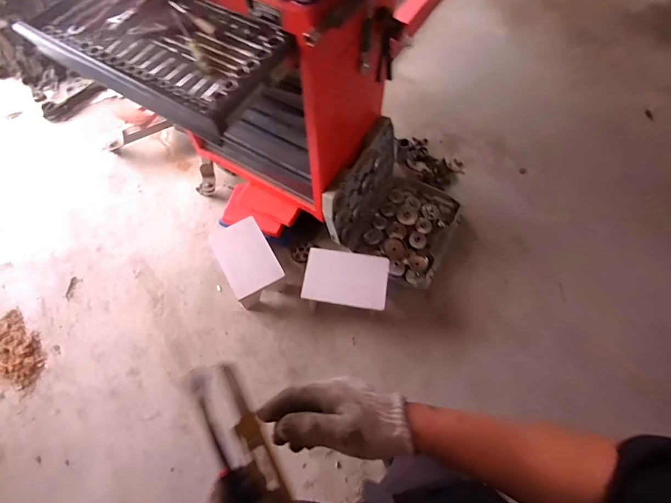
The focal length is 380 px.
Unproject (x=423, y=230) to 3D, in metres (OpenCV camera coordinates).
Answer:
(0.403, -0.097, 1.716)

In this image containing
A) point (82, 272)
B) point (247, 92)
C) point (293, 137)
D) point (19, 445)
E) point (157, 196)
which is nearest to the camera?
point (247, 92)

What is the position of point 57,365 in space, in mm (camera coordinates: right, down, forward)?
(-1097, 447, 1492)

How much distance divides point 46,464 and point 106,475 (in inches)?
9.05

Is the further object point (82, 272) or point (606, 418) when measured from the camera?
point (82, 272)

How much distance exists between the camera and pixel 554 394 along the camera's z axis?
56.35 inches

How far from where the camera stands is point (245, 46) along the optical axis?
0.852 meters

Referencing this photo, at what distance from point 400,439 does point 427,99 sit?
211.6cm

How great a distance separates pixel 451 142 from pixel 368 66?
1062mm

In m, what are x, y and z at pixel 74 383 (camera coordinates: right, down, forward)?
(-1.014, 0.512, 1.473)

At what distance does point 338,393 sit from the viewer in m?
0.400

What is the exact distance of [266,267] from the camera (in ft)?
4.784

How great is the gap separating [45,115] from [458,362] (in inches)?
95.82

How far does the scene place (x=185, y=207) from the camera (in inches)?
69.53

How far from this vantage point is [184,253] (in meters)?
1.671

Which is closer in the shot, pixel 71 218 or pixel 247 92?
pixel 247 92

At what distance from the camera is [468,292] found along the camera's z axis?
1.591m

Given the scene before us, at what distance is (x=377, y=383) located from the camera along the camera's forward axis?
1.549 m

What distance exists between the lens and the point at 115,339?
1.532 meters

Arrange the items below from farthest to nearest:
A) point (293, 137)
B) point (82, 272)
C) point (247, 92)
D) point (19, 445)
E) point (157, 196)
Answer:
point (157, 196)
point (82, 272)
point (19, 445)
point (293, 137)
point (247, 92)

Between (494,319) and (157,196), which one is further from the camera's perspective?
(157,196)

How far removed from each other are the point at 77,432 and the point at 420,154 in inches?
73.75

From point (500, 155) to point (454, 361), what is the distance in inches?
42.48
